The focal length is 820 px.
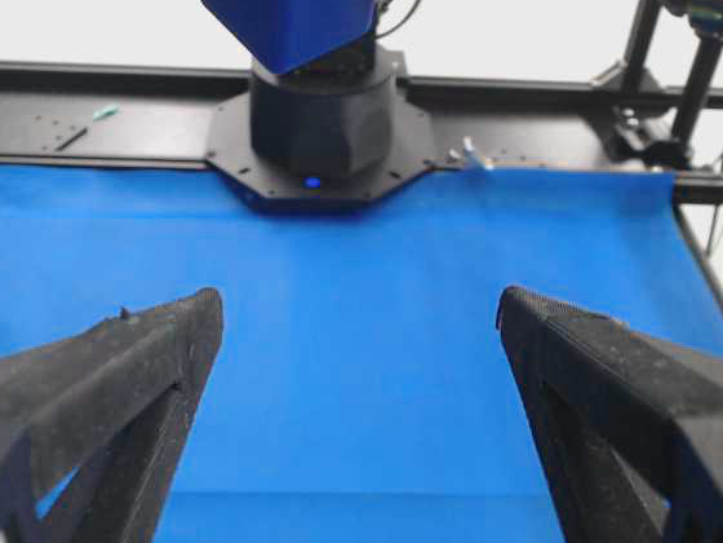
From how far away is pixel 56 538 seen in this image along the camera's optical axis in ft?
0.399

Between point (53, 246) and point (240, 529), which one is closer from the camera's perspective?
point (240, 529)

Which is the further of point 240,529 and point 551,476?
point 240,529

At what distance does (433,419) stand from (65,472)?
0.444m

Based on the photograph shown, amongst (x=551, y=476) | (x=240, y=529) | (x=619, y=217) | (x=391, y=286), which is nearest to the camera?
(x=551, y=476)

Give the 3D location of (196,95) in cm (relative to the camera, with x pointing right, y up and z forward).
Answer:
(-16.9, 18.2, 84.4)

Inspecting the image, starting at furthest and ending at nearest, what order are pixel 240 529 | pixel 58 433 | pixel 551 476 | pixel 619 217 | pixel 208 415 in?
pixel 619 217 → pixel 208 415 → pixel 240 529 → pixel 551 476 → pixel 58 433

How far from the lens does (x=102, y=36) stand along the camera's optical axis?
948 millimetres

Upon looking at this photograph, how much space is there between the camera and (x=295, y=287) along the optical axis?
0.618m

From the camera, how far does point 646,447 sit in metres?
0.098

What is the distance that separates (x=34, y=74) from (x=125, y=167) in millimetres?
206

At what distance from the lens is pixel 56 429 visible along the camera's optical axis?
0.314 feet

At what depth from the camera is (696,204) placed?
745mm

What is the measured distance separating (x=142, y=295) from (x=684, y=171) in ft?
1.698

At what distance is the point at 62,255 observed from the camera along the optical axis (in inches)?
24.90

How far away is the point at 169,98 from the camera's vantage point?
836 millimetres

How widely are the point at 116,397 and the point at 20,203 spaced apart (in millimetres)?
622

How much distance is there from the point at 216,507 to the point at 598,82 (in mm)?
620

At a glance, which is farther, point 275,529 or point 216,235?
point 216,235

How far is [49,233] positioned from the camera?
65.2 centimetres

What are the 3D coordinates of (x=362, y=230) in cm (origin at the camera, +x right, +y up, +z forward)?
(0.1, 3.3, 67.6)

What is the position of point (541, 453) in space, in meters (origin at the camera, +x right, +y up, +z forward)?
(0.031, -0.031, 0.141)

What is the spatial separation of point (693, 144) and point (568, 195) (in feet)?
0.657
